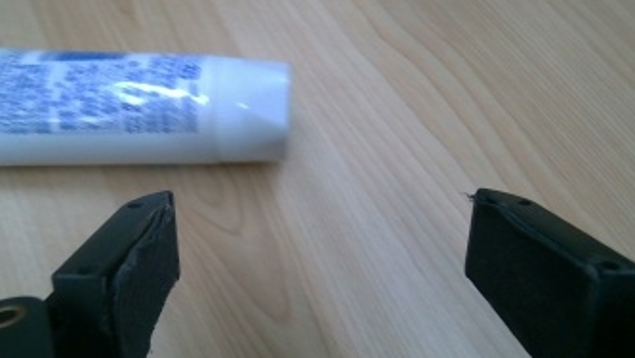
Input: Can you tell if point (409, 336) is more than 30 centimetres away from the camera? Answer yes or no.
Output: no
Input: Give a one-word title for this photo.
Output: Gripper
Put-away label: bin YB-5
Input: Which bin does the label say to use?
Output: Bin YB-5
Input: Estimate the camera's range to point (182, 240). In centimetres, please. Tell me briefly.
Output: 15.3 centimetres or so.
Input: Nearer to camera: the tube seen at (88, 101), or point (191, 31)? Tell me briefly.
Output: The tube seen at (88, 101) sits closer.
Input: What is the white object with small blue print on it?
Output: A white tube
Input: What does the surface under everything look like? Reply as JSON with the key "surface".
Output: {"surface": "light wood grain"}
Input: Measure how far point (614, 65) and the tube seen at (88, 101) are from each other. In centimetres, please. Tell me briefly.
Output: Straight line: 25.8 centimetres.
